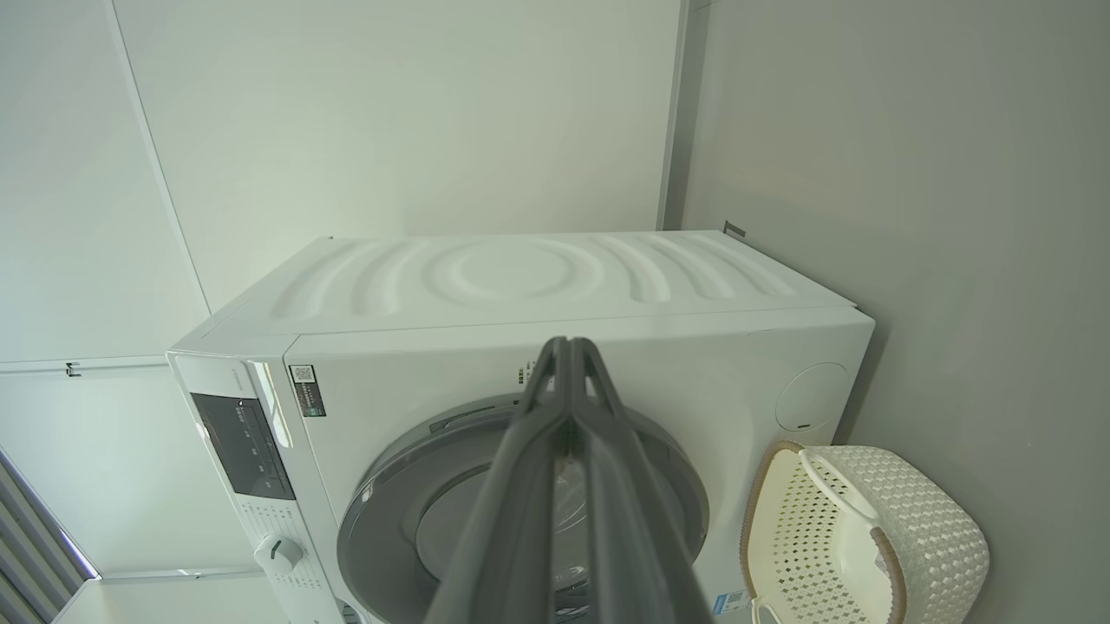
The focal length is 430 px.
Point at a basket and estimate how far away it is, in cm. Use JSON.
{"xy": [842, 534], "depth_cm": 58.2}
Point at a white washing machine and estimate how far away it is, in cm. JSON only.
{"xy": [352, 373], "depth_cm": 43.4}
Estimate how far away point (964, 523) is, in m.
0.414
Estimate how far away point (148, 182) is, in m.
0.803
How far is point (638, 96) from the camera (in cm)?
91.7
